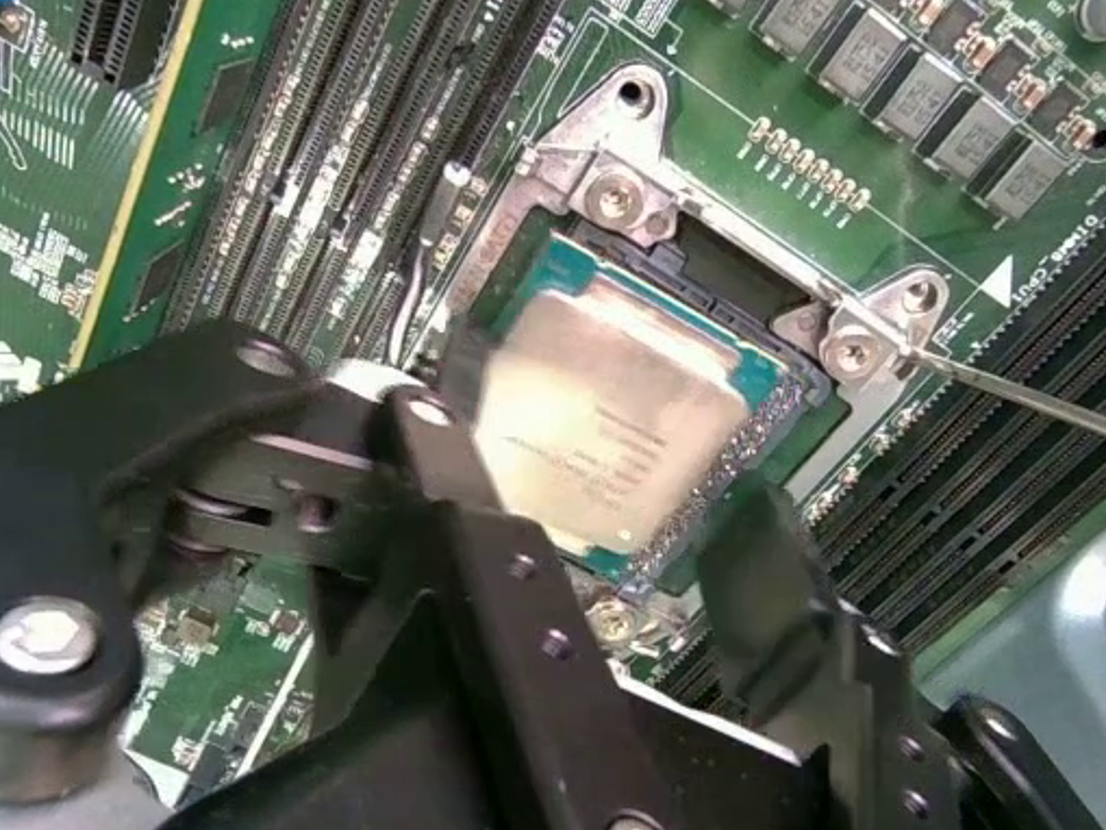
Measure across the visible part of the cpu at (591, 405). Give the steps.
Real span ≈ 4.8 cm
Opposite edges: (493, 347), (724, 485)
Span in the image = √((724 − 493)² + (485 − 347)²) = 269 px
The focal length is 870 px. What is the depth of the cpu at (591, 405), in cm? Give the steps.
Depth = focal length × real span / span in the image = 870 × 4.8 / 269 = 15.5 cm
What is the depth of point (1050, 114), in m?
0.124
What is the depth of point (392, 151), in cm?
13.0
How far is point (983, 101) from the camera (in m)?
0.118
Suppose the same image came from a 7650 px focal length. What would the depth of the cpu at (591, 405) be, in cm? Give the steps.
Depth = focal length × real span / span in the image = 7650 × 4.8 / 269 = 136.5 cm
